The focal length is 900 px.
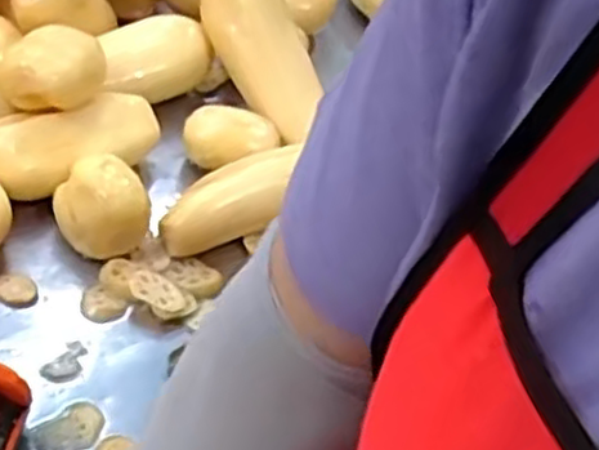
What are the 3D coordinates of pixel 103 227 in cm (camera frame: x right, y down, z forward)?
(-14.4, 0.2, 64.6)

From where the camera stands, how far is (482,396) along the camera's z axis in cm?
24.6

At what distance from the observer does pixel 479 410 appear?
246 mm

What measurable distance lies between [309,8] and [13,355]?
0.480 metres

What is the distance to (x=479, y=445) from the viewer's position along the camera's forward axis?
245mm

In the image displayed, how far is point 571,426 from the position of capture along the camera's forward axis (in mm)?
228

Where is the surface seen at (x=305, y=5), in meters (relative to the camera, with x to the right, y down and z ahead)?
(0.002, -0.214, 0.905)

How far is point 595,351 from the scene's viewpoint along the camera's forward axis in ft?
0.748

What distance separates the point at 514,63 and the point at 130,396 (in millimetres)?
408

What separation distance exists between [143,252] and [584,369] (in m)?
0.488

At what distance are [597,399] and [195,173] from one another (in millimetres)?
571

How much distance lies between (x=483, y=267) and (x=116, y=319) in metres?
0.422

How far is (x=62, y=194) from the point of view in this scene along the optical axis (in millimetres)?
665

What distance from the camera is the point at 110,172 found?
2.167ft

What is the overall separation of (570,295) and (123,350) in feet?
1.423

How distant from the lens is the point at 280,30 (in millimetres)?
831

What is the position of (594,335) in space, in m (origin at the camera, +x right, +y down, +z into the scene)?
(0.070, 0.027, 0.229)

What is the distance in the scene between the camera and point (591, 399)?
0.228 metres

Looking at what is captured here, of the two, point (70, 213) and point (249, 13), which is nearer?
point (70, 213)
